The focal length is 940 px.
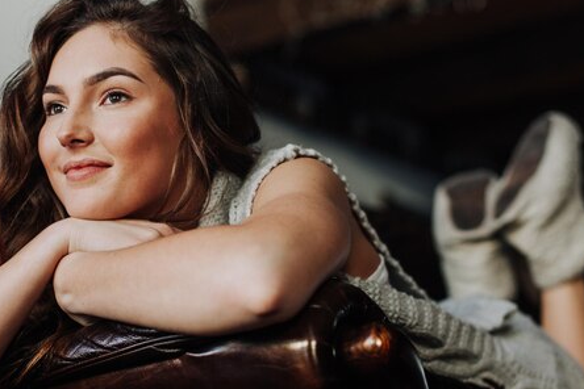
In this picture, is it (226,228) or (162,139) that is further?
(162,139)

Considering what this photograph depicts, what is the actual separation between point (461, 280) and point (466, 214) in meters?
0.15

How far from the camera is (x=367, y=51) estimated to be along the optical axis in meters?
4.59

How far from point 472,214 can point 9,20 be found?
2815 millimetres

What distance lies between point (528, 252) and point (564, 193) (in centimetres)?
15

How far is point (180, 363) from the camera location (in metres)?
0.92

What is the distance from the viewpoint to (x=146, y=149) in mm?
1206

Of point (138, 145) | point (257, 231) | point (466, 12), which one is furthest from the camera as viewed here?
point (466, 12)

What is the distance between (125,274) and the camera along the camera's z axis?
942 millimetres

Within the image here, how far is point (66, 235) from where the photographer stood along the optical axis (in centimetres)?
107

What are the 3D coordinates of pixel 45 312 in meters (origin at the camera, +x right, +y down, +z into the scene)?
(-0.30, 0.14, 1.12)

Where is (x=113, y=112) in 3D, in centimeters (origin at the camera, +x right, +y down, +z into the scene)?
(-23, -10, 120)

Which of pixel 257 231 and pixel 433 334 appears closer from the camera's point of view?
pixel 257 231

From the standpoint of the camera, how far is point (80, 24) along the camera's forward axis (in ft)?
4.36

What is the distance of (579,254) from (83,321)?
1.26 m

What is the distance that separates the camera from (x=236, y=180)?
1.29m

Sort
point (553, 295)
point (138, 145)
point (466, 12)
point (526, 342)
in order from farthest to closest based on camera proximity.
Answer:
point (466, 12) → point (553, 295) → point (526, 342) → point (138, 145)

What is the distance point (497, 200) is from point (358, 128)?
303 centimetres

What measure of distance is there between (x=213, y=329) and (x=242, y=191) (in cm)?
37

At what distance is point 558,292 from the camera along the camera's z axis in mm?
2011

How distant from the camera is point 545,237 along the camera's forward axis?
1.98 m

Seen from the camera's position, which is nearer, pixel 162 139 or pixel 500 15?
pixel 162 139

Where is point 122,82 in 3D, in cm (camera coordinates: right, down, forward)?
(-22, -15, 122)
